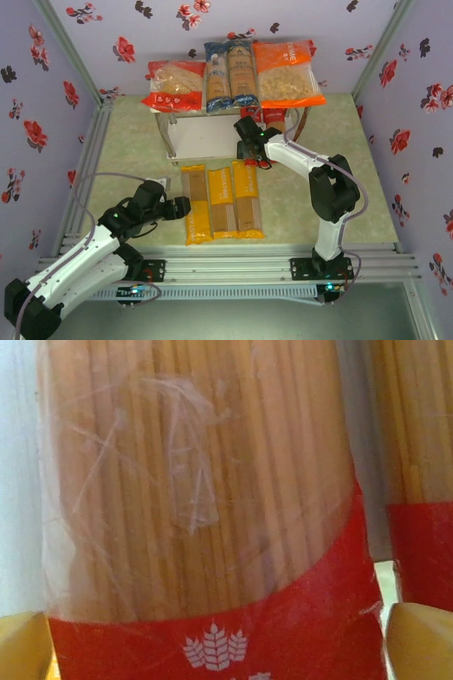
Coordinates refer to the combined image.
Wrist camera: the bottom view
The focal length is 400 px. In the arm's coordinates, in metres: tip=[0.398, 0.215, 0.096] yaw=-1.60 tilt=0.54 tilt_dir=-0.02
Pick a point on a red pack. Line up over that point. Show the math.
Red pack: at (197, 461)
Going straight down, the gripper lands at: (217, 627)
Gap right in the image ≈ -0.003 m
Gap up in the image ≈ 0.036 m
Image right, in the arm's axes = (cos(yaw), sin(yaw)) = (cos(-1.60), sin(-1.60)) = (-0.029, -1.000)
Image up, in the arm's axes = (-sin(yaw), cos(yaw)) = (1.000, -0.029)
Move = gap right · image right + gap up · image up = -0.003 · (-0.029, -1.000) + 0.036 · (1.000, -0.029) = (0.036, 0.002) m
Target = tip + move = (0.398, 0.215) + (0.036, 0.002) = (0.434, 0.217) m
Distance to move = √(0.036² + 0.002²) = 0.036 m
Lined up to begin with (within 0.02 m)? 0.036 ≥ 0.02, so no
